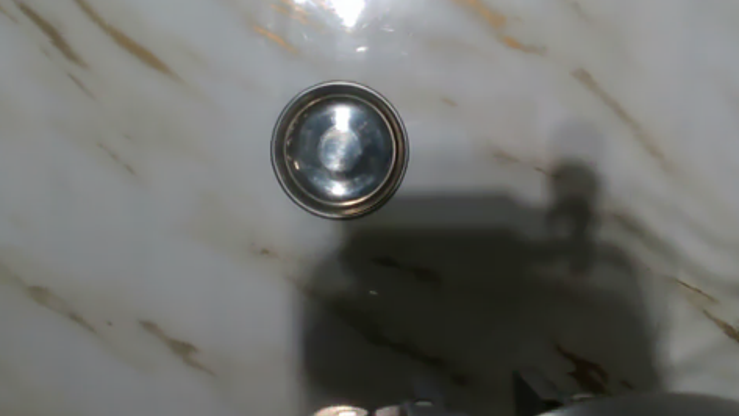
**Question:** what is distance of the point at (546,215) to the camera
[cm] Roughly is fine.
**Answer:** 42

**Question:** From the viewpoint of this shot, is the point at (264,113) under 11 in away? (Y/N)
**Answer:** N

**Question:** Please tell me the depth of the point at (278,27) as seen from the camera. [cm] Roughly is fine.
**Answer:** 40

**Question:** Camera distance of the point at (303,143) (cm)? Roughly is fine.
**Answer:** 41

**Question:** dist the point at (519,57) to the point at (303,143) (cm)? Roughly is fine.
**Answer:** 13

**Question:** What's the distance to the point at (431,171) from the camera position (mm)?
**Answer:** 417

